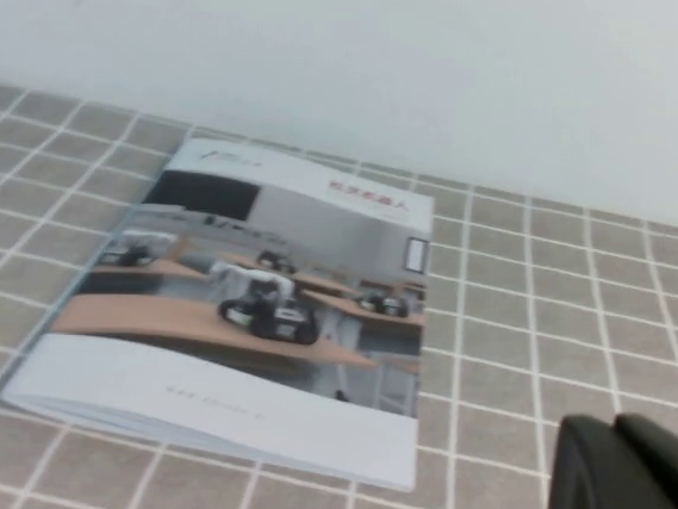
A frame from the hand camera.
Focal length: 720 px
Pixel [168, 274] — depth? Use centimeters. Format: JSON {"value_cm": 43.8}
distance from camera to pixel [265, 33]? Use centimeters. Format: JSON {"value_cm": 57.5}
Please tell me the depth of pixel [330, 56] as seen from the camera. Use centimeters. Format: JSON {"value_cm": 57.6}
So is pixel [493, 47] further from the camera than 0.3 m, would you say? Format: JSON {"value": true}
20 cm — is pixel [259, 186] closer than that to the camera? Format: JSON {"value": false}
